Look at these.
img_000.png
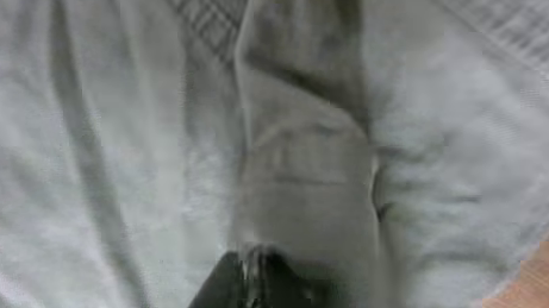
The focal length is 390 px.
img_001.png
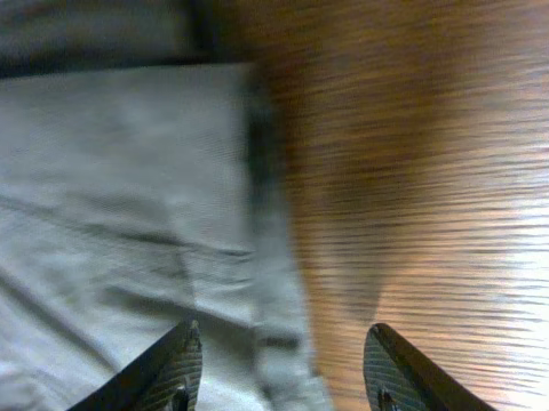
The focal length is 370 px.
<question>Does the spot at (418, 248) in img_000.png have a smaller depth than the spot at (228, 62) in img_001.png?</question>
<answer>No</answer>
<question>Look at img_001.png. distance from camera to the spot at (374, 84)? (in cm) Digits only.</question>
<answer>7.1</answer>
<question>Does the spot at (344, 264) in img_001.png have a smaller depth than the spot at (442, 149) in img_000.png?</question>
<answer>Yes</answer>
